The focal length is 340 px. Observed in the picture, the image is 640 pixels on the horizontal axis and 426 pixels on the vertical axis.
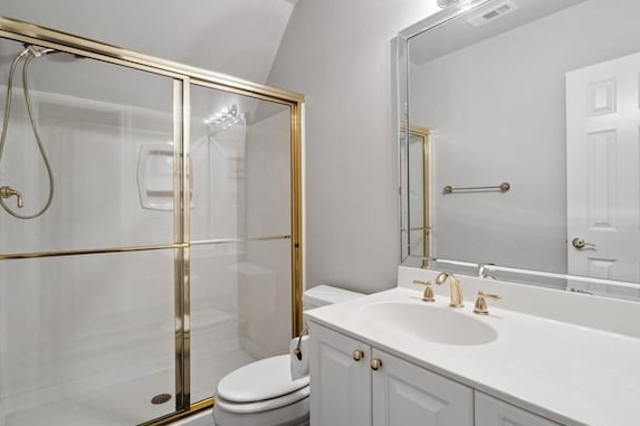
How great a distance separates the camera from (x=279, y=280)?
2.23 meters

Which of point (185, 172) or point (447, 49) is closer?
point (447, 49)

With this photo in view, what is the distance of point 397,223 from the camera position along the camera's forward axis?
1.60 m

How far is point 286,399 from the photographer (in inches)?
54.8

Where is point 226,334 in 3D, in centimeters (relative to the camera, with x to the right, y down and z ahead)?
(-58, 75, 213)

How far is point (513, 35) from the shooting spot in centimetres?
119

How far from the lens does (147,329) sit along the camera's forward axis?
2.03m

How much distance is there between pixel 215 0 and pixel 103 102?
0.91 m

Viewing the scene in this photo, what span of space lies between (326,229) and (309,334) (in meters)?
0.92

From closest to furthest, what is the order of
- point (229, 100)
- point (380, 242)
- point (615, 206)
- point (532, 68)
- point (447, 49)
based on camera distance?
point (615, 206) → point (532, 68) → point (447, 49) → point (380, 242) → point (229, 100)

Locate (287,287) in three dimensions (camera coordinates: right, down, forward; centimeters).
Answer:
(-21, 49, 224)

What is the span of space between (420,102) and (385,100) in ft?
0.63

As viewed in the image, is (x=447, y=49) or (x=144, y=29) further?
(x=144, y=29)

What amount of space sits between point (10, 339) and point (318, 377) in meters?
1.56

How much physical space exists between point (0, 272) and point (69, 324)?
525 millimetres

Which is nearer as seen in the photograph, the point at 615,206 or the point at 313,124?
the point at 615,206

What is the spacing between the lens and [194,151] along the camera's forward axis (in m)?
1.91

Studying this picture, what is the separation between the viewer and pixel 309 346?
1.19 metres

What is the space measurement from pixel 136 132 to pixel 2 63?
23.2 inches

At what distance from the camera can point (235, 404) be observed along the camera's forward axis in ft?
4.48

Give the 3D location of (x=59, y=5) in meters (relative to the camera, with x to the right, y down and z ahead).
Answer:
(-1.34, -1.08, 1.75)

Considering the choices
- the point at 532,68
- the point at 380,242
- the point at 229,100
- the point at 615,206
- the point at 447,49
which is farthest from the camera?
the point at 229,100

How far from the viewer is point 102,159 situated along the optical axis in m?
1.85
